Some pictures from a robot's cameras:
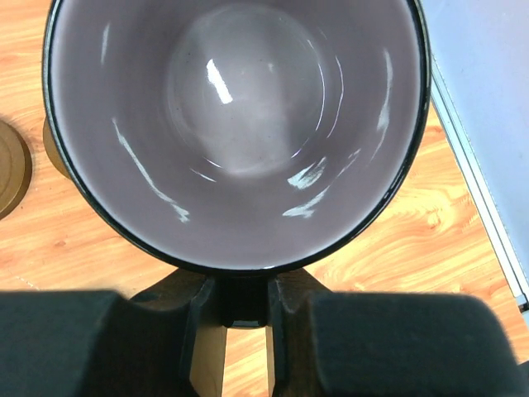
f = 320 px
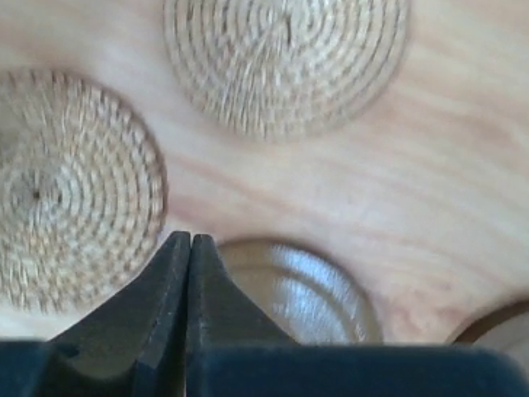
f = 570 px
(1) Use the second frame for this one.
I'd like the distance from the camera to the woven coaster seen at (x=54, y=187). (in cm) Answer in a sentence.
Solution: I'd say 23.9 cm.
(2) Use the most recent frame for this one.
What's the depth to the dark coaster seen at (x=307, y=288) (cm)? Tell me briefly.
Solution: Close to 24.7 cm.
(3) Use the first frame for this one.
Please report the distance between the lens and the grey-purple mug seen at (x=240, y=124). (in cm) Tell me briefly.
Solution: Around 12.1 cm.
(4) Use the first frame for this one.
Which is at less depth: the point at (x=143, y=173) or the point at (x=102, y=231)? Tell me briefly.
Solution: Looks like the point at (x=143, y=173).
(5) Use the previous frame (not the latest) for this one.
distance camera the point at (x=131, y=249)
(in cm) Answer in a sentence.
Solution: The camera is 29.9 cm from the point at (x=131, y=249).
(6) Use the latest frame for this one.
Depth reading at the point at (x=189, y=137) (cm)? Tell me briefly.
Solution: Looks like 24.1 cm.
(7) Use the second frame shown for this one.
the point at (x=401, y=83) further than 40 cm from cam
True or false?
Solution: False.
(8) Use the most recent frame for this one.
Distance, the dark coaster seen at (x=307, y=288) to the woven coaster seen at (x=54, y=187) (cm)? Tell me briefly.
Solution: Straight line: 11.8 cm.
